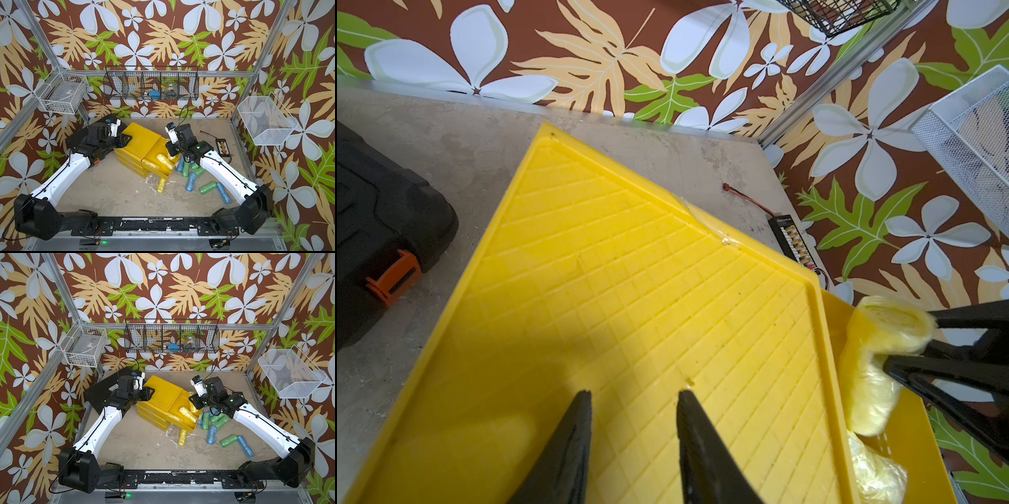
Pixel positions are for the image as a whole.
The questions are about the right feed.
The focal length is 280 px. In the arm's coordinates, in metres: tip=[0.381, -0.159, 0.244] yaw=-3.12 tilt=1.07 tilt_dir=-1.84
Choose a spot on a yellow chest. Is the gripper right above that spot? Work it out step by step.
Yellow chest: pixel (629, 269)
Going straight down, the gripper lands at: (625, 409)
Error right in the picture ≈ 0.000 m
Error up in the picture ≈ 0.051 m
Picture right, in the arm's axes = (cos(yaw), sin(yaw)) = (cos(-3.12), sin(-3.12)) = (-1.000, -0.022)
Picture up, in the arm's axes = (-sin(yaw), cos(yaw)) = (0.022, -1.000)
Move = error right · picture right + error up · picture up = 0.000 · (-1.000, -0.022) + 0.051 · (0.022, -1.000) = (0.001, -0.051) m
New position = tip + move = (0.381, -0.159) + (0.001, -0.051) = (0.382, -0.210) m
Length of the move = √(0.001² + (-0.051)²) = 0.051 m
Lined up (within 0.02 m)? 0.051 ≥ 0.02, so no
